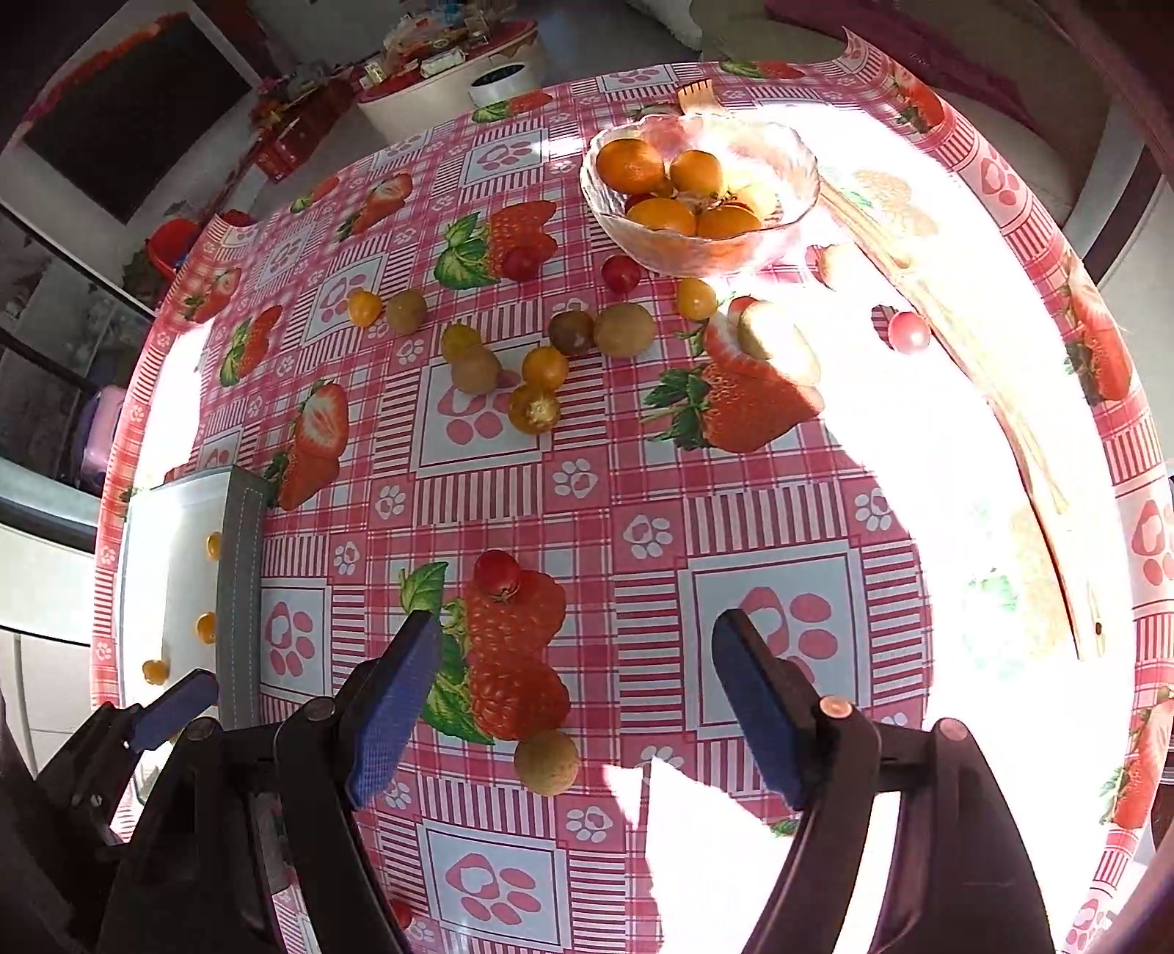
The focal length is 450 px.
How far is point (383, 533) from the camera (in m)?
0.213
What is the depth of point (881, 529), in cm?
15.3
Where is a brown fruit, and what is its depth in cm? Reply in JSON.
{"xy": [625, 329], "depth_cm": 18.5}
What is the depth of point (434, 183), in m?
0.299
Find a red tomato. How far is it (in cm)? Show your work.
Pixel: (495, 571)
Opposite edges: (476, 561), (518, 586)
Apparent span = √((518 - 476)² + (586 - 561)²) = 49 px
Real span ≈ 2.0 cm
Depth = focal length × real span / apparent span = 450 × 2.0 / 49 = 18.4 cm
